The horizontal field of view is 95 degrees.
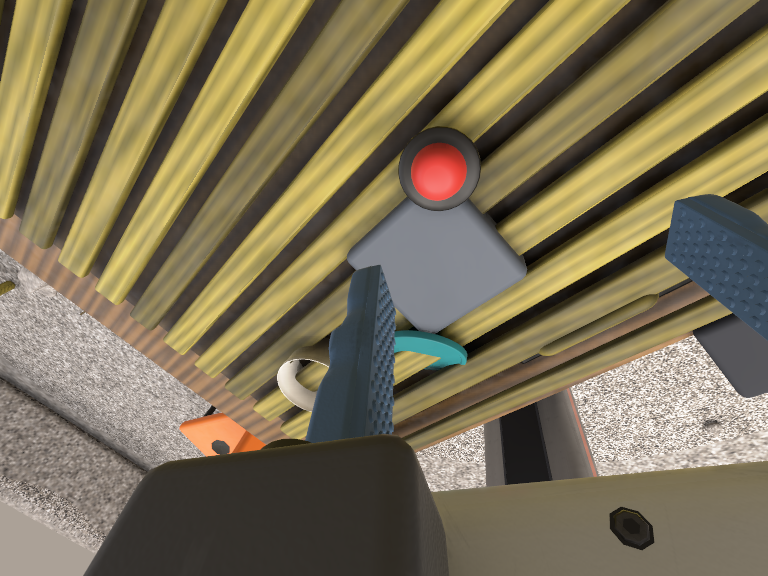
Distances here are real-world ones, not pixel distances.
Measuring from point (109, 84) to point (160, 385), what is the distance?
207.7 cm

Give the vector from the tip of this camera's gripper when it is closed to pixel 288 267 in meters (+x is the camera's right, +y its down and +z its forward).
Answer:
(-0.118, -0.024, 0.291)

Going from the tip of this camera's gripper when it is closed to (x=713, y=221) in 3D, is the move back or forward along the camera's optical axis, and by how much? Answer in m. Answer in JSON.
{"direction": "back", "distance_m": 0.038}

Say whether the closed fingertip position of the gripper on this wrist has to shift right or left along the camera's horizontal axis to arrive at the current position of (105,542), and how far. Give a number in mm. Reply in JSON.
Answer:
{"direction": "left", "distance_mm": 29}

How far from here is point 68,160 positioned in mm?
412

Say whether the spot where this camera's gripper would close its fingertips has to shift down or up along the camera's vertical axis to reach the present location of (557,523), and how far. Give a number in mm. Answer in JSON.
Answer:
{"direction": "down", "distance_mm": 29}

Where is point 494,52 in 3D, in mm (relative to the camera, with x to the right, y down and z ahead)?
(93, -199, 299)

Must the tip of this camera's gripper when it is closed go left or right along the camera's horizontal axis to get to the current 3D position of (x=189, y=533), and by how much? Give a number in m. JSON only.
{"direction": "left", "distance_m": 0.020}

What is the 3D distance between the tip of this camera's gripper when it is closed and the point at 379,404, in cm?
5.6

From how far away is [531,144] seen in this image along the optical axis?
0.307 meters

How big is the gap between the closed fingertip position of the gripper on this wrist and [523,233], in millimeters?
255

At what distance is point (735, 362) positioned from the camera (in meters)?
0.387

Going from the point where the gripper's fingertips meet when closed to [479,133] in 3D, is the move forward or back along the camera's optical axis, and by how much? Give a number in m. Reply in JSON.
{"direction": "forward", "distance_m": 0.175}

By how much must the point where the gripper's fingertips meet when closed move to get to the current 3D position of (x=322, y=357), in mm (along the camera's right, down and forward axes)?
(-83, 91, 326)

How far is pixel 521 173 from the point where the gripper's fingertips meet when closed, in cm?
24.3

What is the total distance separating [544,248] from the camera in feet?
1.231

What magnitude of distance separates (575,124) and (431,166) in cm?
12.6

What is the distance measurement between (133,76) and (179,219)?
0.513 feet

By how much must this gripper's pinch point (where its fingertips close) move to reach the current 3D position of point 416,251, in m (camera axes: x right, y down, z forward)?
(0.031, -0.037, 0.225)

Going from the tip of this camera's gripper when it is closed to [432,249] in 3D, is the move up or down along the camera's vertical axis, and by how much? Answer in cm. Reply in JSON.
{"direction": "up", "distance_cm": 3.8}
